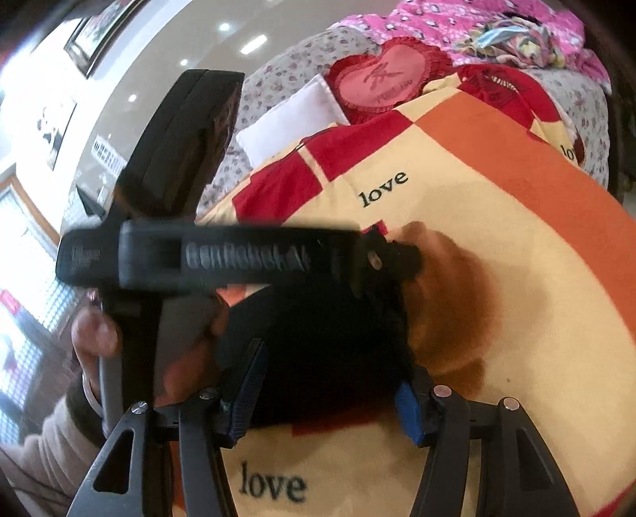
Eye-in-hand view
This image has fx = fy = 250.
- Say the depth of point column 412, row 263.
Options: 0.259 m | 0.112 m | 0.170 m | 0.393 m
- 0.112 m
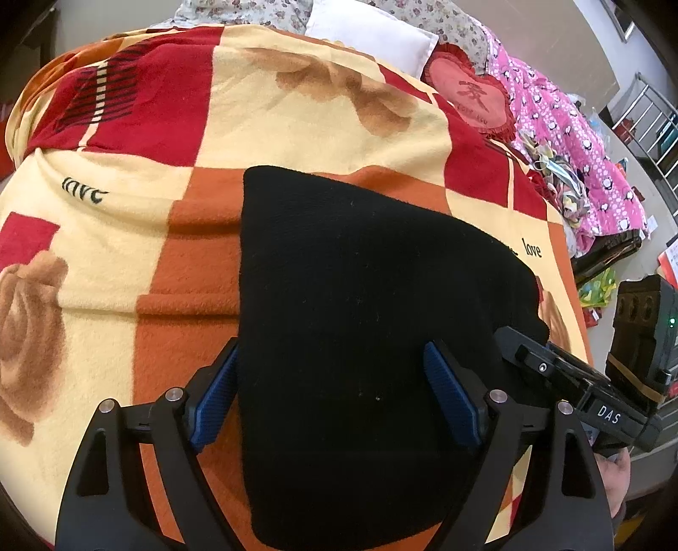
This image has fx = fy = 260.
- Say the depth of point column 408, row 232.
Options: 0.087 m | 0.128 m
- 0.128 m
